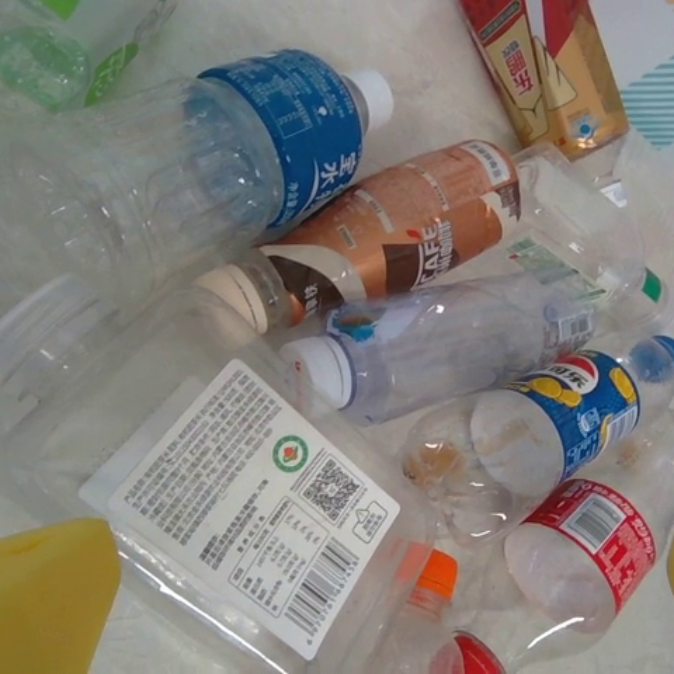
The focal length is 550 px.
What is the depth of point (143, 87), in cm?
24.0
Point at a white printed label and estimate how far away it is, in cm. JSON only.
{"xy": [245, 494], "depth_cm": 17.9}
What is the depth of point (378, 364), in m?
0.227
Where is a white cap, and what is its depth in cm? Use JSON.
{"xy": [372, 84], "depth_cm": 25.5}
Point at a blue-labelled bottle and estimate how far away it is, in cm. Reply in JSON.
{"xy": [120, 193], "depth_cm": 17.4}
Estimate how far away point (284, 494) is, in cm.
18.6
